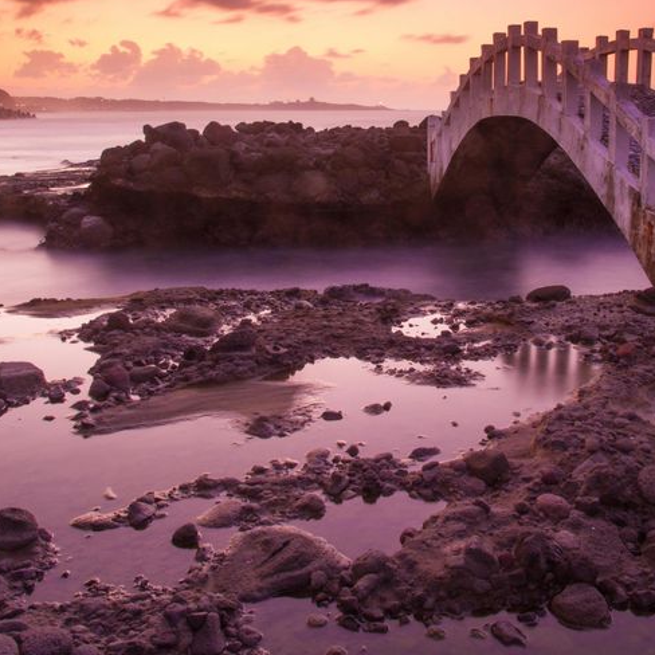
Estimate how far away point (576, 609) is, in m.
3.887
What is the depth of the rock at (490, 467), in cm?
517.2
